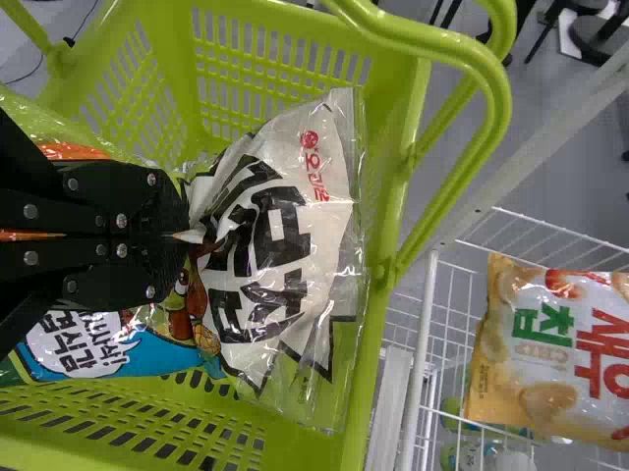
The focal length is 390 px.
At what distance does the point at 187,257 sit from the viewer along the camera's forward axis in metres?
0.177

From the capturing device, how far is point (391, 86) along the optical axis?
0.339 m

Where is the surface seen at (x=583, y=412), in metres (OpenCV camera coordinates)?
(0.231, 0.157, 0.335)

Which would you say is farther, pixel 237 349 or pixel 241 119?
pixel 241 119

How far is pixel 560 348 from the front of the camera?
1.179ft

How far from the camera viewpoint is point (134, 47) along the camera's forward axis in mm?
322

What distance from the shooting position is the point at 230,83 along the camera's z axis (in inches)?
15.81

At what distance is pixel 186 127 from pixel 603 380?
49.3 centimetres

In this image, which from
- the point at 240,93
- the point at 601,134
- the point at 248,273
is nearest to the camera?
the point at 248,273

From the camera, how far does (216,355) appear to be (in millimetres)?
168

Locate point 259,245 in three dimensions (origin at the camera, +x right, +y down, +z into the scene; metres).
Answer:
(-0.025, 0.005, 0.164)

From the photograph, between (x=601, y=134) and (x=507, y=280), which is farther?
(x=601, y=134)

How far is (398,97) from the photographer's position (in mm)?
326

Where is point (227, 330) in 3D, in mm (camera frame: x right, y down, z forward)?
(-39, 41, 165)

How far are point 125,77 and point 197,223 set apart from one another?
216 millimetres

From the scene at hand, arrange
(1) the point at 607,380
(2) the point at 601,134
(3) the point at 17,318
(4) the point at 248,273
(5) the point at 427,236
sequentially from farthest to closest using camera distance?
(2) the point at 601,134 > (1) the point at 607,380 > (5) the point at 427,236 > (4) the point at 248,273 > (3) the point at 17,318

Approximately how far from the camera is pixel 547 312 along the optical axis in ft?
1.246

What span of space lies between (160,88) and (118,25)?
0.294 feet

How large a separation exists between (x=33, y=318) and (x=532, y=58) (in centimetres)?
222.7

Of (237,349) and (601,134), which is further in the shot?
(601,134)

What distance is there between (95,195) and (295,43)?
0.270 m

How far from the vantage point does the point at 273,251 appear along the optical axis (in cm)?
16.4

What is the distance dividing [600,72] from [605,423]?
11.33 inches
